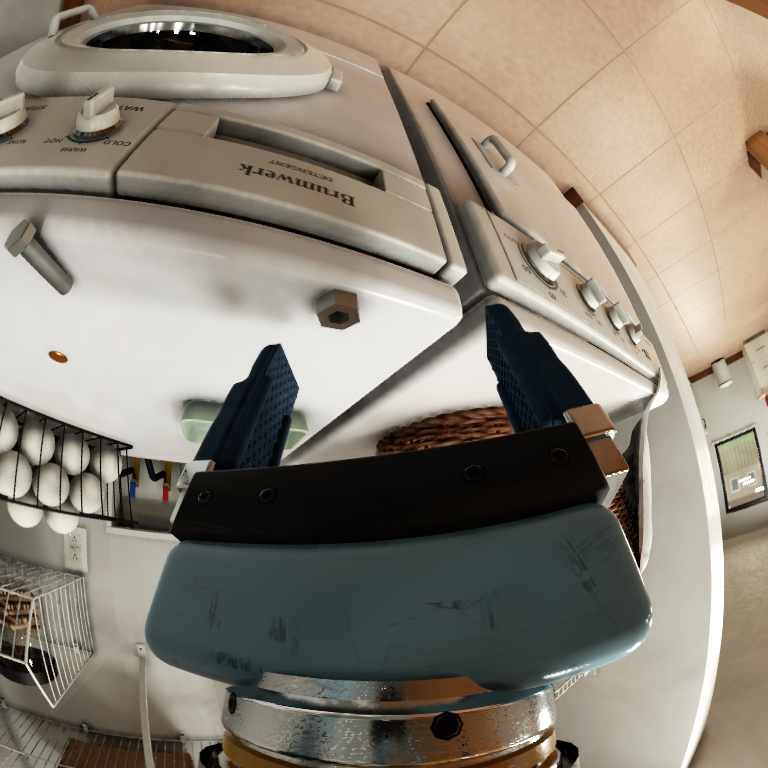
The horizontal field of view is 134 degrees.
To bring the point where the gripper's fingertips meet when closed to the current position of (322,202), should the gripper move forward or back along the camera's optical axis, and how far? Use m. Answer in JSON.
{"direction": "forward", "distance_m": 0.020}

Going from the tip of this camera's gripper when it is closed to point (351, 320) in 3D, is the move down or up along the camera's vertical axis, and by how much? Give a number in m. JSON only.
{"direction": "up", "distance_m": 0.020}

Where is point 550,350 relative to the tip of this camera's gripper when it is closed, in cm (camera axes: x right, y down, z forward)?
(5.6, 0.5, -5.0)

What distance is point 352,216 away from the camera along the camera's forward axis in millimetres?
181

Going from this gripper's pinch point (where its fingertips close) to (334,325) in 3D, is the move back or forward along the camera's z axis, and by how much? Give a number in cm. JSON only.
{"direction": "forward", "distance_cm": 3.7}

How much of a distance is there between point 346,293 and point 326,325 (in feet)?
0.077

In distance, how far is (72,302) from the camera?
0.453 feet

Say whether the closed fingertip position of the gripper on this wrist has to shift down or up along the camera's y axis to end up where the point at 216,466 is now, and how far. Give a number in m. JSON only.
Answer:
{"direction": "down", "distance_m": 0.042}

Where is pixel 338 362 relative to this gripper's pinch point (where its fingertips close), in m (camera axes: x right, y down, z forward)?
(-0.036, 0.000, 0.103)

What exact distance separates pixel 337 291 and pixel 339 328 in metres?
0.025

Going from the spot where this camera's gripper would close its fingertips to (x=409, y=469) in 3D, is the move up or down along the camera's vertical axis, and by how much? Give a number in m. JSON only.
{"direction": "down", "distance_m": 0.034}

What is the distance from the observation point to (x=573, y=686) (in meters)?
0.663

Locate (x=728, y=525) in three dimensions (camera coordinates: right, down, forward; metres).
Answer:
(4.841, 1.988, 2.463)

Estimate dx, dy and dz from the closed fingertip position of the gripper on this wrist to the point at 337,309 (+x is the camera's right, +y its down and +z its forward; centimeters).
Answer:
(-2.6, -2.4, 2.3)

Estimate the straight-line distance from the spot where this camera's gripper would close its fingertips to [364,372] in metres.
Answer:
0.126

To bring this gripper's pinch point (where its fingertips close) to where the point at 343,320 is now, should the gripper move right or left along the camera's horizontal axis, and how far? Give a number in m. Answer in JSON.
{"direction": "left", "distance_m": 0.024}

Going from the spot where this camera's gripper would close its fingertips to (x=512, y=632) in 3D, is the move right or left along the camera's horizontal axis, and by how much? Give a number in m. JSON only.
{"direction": "right", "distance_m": 0.017}

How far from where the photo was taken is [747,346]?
7.552 ft

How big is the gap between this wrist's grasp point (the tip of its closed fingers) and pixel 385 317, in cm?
5.9

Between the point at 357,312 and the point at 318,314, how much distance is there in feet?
0.071
